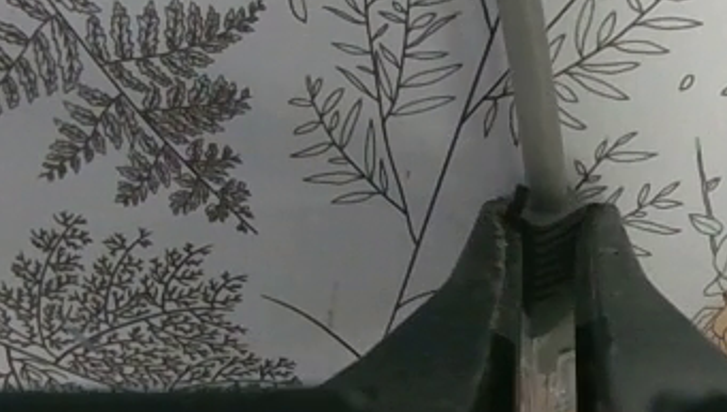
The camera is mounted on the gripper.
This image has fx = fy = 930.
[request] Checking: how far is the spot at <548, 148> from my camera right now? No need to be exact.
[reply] 14cm.
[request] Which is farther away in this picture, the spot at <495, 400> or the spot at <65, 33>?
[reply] The spot at <65, 33>.
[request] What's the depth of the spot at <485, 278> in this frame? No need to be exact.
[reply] 11cm.
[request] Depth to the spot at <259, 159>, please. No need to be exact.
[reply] 15cm.
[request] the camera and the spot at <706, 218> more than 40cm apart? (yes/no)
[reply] No.
